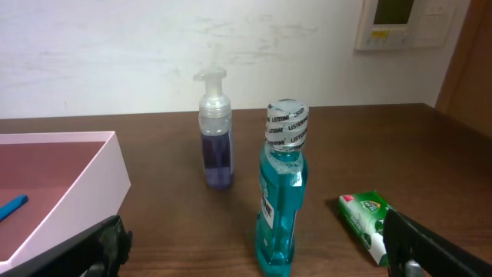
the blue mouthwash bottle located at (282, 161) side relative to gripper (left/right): right
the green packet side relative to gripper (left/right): right
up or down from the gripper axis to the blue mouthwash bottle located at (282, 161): down
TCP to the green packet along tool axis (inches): 6.4
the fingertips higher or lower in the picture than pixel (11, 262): higher
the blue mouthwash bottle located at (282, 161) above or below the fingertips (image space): above
